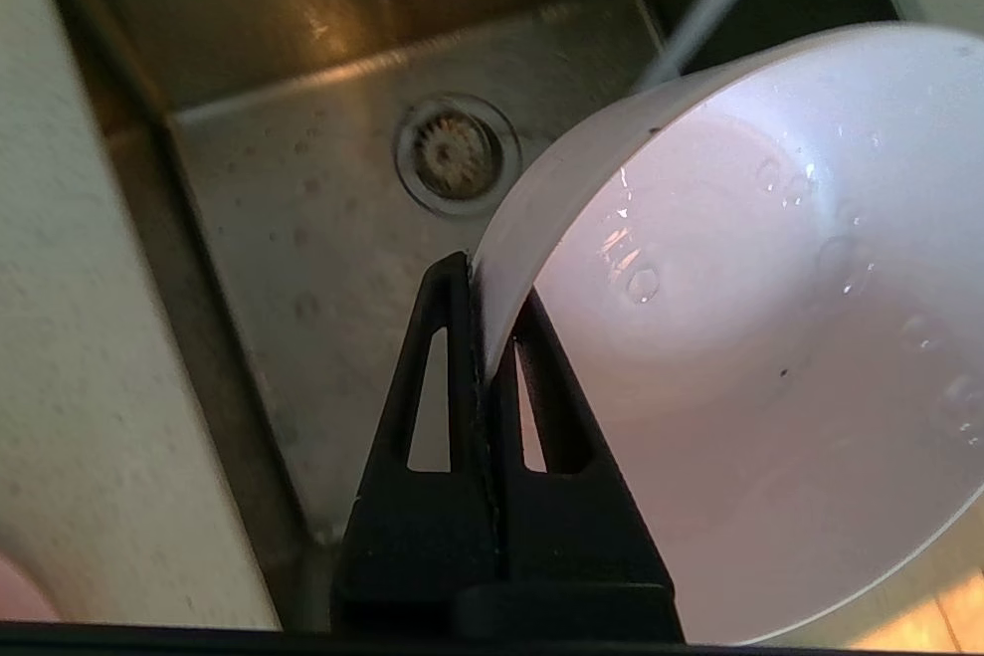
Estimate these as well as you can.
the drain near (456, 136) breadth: 4.5 inches
